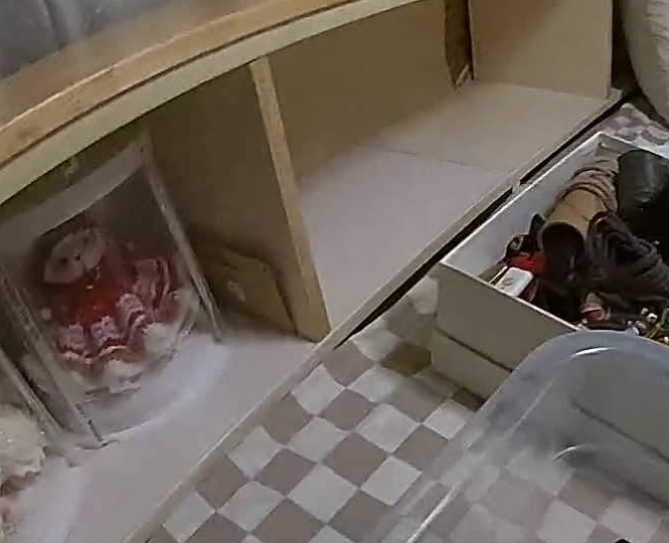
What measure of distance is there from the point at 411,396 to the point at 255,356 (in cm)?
12.9

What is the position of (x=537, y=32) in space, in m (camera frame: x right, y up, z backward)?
(0.296, 0.395, -0.894)

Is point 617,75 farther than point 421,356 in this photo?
Yes

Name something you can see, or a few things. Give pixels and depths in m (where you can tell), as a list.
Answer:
- wooden shelf [252,50]: 0.332 m
- white open box [632,272]: 0.395 m
- clear plastic container [642,371]

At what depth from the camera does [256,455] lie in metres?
0.442

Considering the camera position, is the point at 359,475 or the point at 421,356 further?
the point at 421,356

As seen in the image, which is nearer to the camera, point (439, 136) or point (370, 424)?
point (370, 424)

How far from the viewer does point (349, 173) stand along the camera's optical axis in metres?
0.756

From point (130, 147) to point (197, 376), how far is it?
18.8 centimetres

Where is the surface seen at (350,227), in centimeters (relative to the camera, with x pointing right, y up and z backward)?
(1.6, 4.6, -64.2)

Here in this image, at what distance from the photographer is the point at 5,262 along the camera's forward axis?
354 millimetres

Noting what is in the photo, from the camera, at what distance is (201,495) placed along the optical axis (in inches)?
16.73

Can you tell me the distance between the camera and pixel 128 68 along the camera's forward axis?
27.2 cm

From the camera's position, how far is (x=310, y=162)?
0.775 m

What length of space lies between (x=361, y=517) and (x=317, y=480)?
0.046m

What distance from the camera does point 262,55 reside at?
0.339 metres

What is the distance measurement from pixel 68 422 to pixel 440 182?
475 mm

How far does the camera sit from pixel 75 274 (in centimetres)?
42.7
